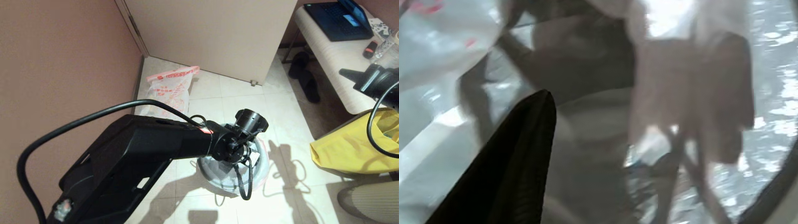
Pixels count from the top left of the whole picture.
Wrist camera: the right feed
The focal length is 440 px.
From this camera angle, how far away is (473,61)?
261 millimetres

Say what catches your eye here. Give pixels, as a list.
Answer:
- new bag (604, 141)

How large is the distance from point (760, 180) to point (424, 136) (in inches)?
7.33

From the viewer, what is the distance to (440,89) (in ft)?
0.82

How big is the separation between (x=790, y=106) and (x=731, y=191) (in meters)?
0.06

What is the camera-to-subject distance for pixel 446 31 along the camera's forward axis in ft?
0.82

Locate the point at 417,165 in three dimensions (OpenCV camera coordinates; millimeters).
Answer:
(-93, 28, 239)

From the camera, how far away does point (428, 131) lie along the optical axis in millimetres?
245

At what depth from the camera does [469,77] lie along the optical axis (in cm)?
26.0

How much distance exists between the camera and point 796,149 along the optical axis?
8.87 inches

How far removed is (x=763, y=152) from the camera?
23.4 centimetres

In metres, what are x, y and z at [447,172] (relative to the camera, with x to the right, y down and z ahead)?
(-0.081, 0.033, 0.245)

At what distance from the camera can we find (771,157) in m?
0.23
